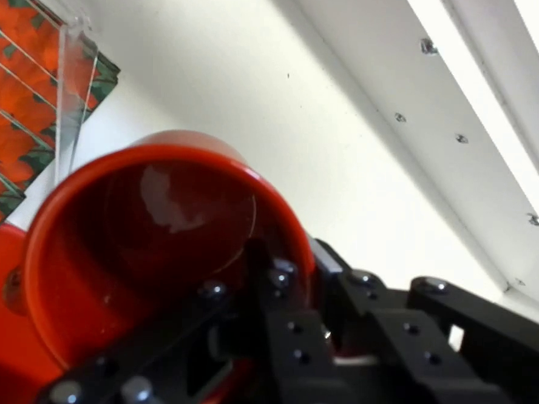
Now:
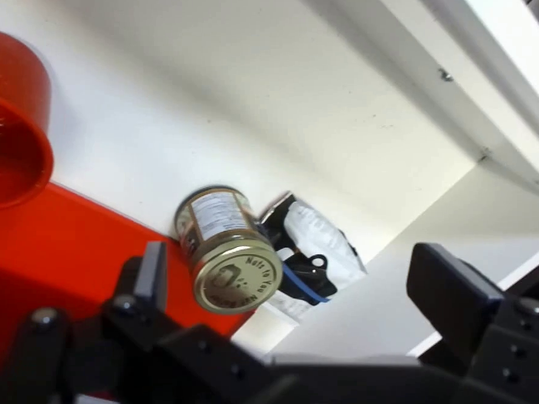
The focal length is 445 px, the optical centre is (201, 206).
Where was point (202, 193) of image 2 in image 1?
hidden
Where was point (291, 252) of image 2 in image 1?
hidden
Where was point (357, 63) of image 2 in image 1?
[417, 197]
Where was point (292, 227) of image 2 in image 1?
hidden
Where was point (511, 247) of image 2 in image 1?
out of view
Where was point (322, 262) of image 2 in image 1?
hidden
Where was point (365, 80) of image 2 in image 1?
[421, 212]
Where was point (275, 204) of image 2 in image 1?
hidden
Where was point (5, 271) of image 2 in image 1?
hidden
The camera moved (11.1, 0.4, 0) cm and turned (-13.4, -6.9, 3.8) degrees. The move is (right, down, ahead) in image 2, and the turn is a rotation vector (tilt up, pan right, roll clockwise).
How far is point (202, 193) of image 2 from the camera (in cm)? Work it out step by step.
In image 1: hidden, so can't triangulate
Depth by eye ≈ 40.1 cm
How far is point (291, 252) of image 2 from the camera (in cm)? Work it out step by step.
In image 1: hidden, so can't triangulate
Depth by eye ≈ 40.9 cm
